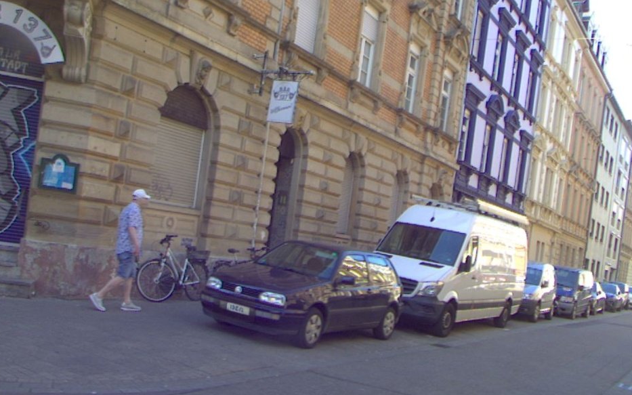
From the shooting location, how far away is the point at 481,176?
26.6 metres

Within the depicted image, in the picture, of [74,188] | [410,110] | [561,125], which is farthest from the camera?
[561,125]

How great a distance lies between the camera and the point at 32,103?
34.4 ft

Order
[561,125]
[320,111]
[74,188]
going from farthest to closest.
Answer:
[561,125], [320,111], [74,188]

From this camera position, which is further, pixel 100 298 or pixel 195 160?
pixel 195 160

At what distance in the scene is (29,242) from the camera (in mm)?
10076

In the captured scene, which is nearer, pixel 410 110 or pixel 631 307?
pixel 410 110

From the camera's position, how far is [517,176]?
32202 mm

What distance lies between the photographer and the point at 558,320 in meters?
23.8

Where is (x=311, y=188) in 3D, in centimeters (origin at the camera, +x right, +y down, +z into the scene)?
(-11, -22, 1613)

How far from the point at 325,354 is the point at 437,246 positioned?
6181 millimetres

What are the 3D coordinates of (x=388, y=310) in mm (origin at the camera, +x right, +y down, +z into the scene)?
(1220, 1837, 11195)

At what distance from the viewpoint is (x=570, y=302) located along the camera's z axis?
24.4 metres

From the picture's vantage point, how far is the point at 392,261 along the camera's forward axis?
44.3 ft

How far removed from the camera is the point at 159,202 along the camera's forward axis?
12.1m

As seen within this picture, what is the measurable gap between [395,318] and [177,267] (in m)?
3.95

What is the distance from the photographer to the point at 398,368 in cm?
894

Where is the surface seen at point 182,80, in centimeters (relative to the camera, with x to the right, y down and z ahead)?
(-235, -198, 1194)

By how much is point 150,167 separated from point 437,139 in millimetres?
12739

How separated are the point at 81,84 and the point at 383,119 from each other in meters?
10.5

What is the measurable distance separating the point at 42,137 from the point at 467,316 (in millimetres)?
9083

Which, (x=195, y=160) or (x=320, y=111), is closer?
(x=195, y=160)

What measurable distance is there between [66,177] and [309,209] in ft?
23.0
